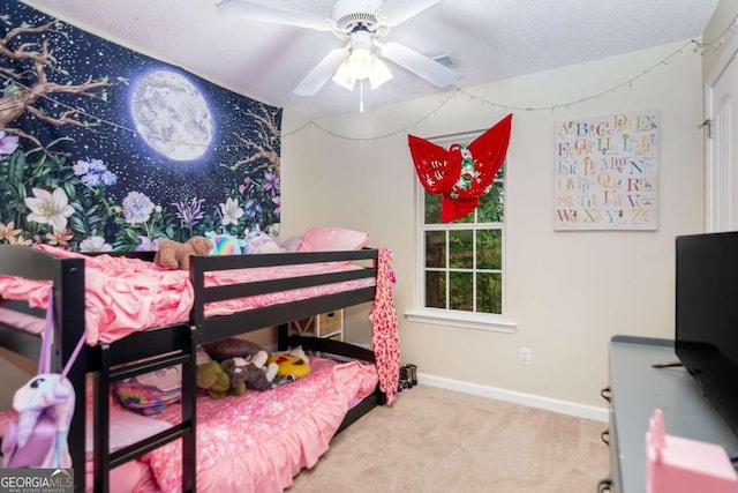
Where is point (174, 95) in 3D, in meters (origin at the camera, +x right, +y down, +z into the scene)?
(-1.35, -1.05, 2.65)

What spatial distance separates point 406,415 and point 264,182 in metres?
2.23

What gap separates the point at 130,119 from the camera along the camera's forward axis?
7.92 ft

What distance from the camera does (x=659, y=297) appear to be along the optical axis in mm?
2412

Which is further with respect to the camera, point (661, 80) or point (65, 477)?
point (661, 80)

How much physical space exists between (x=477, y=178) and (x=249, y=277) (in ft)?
6.22

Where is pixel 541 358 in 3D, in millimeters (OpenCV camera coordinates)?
(1248, 809, 2764)

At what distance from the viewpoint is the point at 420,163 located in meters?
3.17

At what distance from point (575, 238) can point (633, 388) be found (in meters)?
1.55

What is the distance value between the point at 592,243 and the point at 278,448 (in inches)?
91.3

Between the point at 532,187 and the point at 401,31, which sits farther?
the point at 532,187

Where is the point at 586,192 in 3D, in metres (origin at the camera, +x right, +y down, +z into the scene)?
(1.47, -0.37, 2.59)

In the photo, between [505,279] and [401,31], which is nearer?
[401,31]

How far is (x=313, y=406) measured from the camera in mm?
2191

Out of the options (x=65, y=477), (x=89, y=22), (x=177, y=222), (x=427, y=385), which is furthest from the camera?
(x=427, y=385)

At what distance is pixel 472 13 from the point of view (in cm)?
205

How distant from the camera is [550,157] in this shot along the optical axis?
2711mm

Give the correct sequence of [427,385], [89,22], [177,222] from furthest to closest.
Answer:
1. [427,385]
2. [177,222]
3. [89,22]

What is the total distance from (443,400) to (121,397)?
6.84 ft

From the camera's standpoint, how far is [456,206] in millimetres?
3109

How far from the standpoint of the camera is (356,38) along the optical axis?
6.01 feet

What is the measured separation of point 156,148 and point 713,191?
340 cm

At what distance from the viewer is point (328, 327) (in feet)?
11.2
